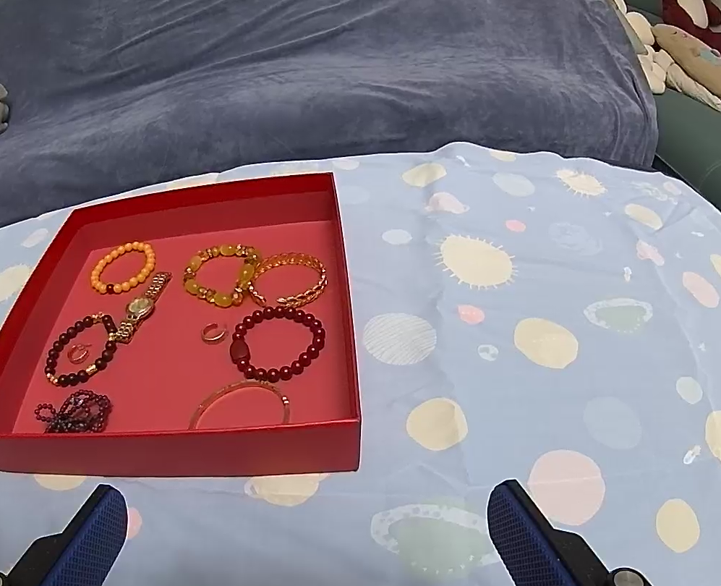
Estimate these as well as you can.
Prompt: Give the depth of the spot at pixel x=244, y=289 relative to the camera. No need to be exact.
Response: 32 centimetres

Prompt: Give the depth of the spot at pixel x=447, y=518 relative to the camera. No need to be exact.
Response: 20 centimetres

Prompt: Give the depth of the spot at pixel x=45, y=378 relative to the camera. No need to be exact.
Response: 26 centimetres

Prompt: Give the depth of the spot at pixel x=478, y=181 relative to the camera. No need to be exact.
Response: 46 centimetres

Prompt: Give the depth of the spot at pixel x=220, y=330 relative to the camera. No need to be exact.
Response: 30 centimetres

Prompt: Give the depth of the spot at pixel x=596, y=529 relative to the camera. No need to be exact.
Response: 19 centimetres

